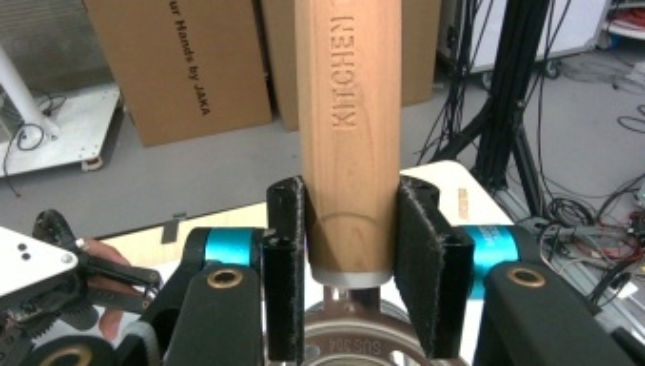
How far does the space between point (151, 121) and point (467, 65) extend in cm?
134.0

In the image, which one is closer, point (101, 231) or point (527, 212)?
point (527, 212)

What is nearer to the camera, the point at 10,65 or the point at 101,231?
the point at 101,231

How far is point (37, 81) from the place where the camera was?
2.23 m

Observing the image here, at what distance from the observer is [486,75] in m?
2.07

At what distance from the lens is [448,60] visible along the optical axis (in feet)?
7.01

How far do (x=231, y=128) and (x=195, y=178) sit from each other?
0.35 metres

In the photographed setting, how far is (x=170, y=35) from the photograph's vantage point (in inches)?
63.61

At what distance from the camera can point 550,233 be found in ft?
4.17

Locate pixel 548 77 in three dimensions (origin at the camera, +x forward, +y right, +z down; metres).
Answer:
(2.131, 1.134, -0.529)

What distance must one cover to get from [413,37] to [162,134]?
1215 millimetres

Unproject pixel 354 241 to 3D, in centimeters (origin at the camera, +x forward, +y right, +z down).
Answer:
(9.1, 0.7, 1.3)

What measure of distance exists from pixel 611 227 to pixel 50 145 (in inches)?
87.61

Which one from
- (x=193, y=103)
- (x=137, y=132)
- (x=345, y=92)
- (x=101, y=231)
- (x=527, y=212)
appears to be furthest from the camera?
(x=137, y=132)

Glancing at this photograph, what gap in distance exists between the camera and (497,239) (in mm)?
79

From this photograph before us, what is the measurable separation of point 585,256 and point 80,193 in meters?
1.85

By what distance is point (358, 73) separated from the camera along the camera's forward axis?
0.09 m

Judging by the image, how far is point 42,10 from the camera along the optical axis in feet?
6.65

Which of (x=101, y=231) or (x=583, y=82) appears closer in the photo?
(x=101, y=231)

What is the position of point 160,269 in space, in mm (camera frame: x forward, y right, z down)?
(503, -202, 108)

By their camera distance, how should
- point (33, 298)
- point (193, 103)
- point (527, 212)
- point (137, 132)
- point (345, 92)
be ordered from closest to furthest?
point (345, 92) < point (33, 298) < point (527, 212) < point (193, 103) < point (137, 132)

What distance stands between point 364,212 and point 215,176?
1.68 m

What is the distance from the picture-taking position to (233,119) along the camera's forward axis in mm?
1923
